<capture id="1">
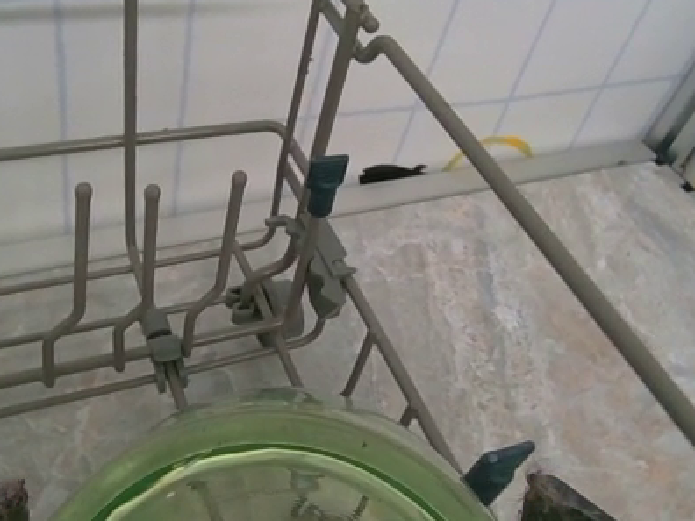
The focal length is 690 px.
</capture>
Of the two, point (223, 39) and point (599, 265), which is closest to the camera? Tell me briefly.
Point (223, 39), I think.
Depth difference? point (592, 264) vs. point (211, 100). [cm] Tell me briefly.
6.2 centimetres more distance.
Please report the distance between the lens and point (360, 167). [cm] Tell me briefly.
44.0 centimetres from the camera.
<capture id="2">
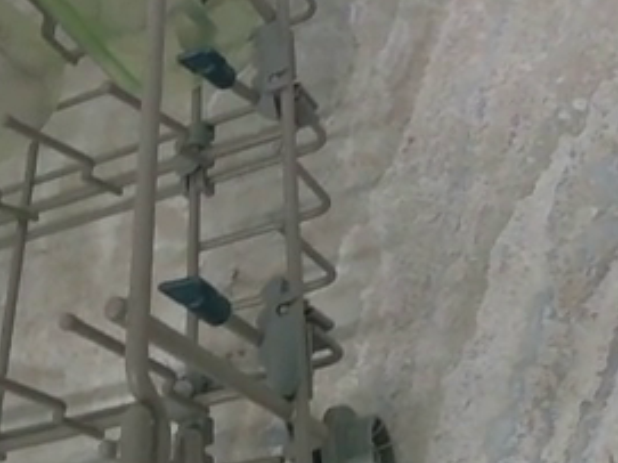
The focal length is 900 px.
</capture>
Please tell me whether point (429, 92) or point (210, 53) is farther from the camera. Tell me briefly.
point (429, 92)
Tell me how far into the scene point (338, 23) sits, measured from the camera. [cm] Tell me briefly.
Maybe 42.3 centimetres.
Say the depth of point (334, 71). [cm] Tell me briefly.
It's 41.1 centimetres away.
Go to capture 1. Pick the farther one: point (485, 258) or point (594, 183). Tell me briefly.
That's point (594, 183).
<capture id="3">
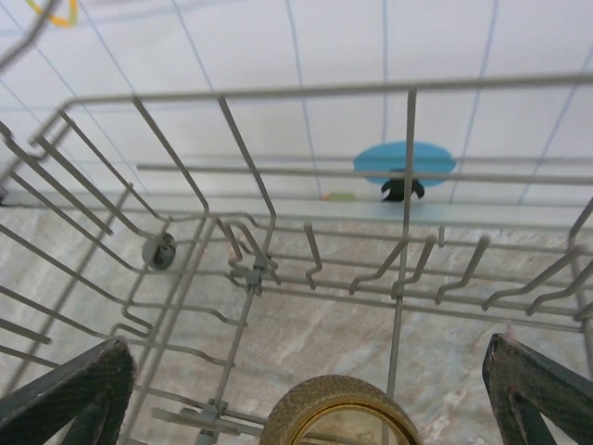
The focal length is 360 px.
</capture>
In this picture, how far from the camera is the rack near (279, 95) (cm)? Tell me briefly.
Somewhere near 29.0 centimetres.
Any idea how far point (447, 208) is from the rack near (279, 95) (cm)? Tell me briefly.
I'd say 19.1 centimetres.
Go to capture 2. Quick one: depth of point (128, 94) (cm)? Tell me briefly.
43.7 centimetres.
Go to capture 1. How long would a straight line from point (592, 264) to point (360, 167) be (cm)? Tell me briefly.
About 14.7 centimetres.
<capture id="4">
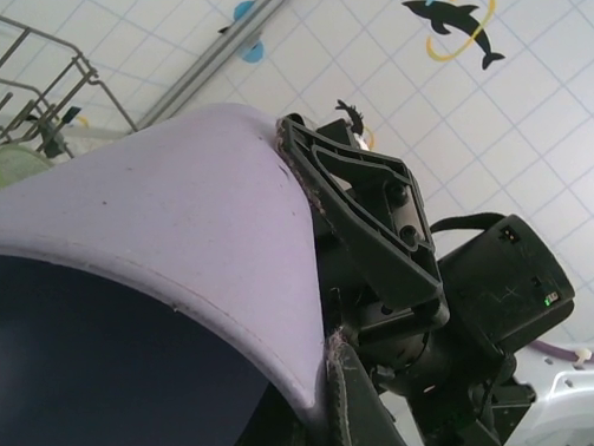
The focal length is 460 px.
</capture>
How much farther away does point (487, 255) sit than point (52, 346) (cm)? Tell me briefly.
Roughly 12.3 centimetres.
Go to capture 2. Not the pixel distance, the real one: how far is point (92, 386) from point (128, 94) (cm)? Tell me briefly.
I get 14.0 centimetres.
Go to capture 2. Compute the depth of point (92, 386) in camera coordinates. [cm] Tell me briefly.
It's 39.0 centimetres away.
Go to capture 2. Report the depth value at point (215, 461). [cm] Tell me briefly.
I'd say 34.8 centimetres.
